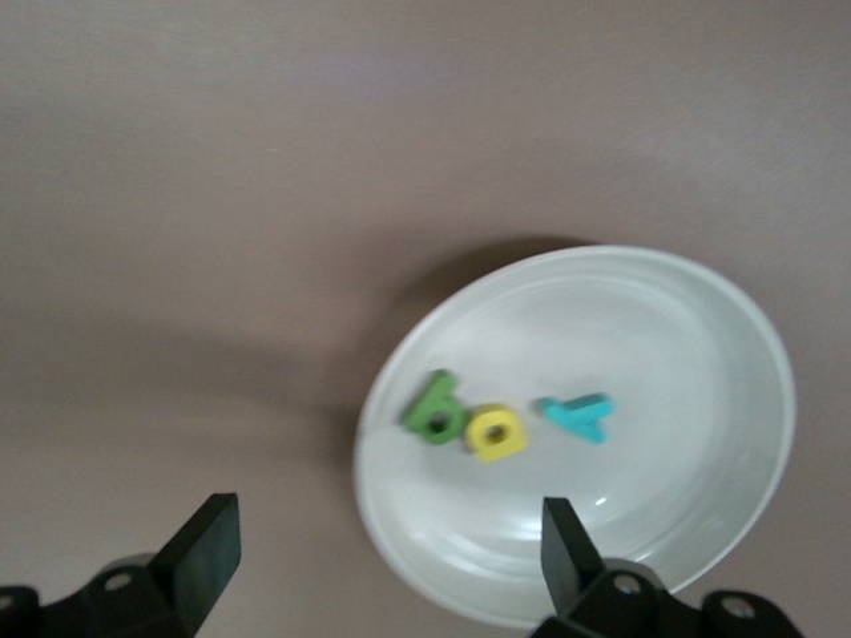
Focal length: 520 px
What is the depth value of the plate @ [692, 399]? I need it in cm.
That's 24.5 centimeters.
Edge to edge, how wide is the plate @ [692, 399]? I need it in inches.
Maybe 7.8 inches.
